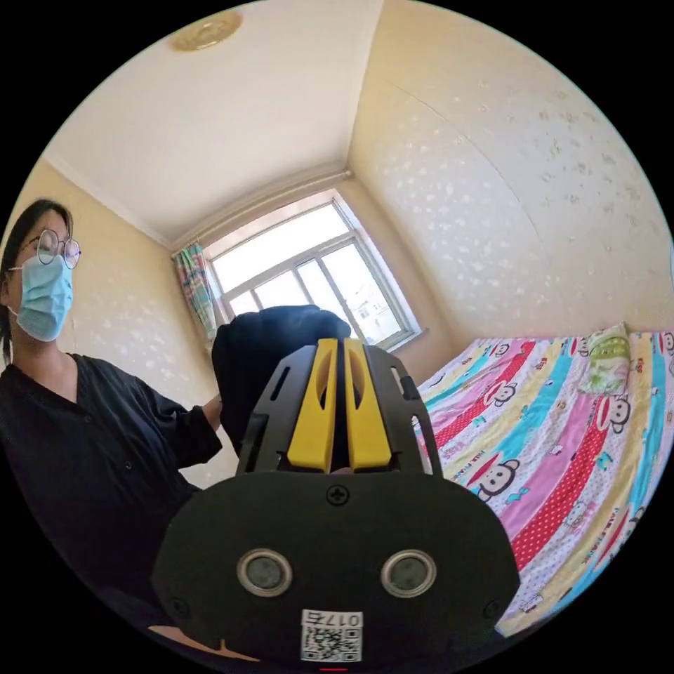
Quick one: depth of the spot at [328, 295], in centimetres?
~216 cm
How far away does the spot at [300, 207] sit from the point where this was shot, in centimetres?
~212 cm
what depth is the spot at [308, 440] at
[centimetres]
~7 cm
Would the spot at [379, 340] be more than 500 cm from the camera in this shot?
No
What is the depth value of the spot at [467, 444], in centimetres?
~68 cm
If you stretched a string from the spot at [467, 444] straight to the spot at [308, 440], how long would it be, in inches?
~36 in
